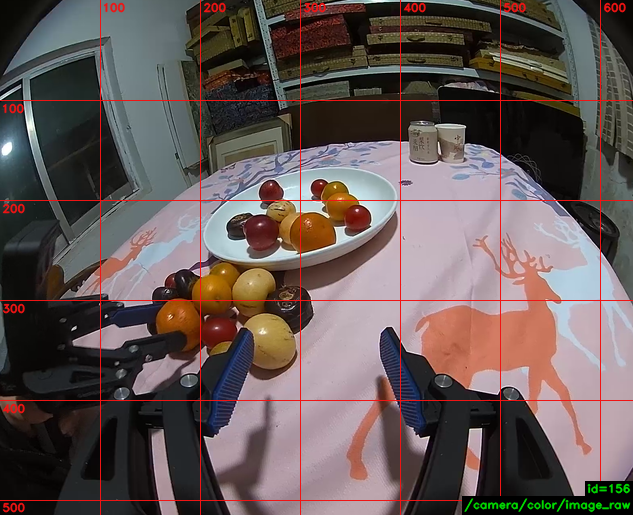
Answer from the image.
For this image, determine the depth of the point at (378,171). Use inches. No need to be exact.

18 inches.

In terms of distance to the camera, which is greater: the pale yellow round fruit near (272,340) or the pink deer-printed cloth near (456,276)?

The pink deer-printed cloth.

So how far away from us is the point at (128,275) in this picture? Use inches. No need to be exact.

13 inches.

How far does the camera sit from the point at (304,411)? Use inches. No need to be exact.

5 inches.

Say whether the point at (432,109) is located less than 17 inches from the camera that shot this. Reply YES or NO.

NO.

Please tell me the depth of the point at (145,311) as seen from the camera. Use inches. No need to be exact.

7 inches.

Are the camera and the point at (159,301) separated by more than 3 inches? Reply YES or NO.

YES.

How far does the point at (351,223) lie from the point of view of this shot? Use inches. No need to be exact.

11 inches.

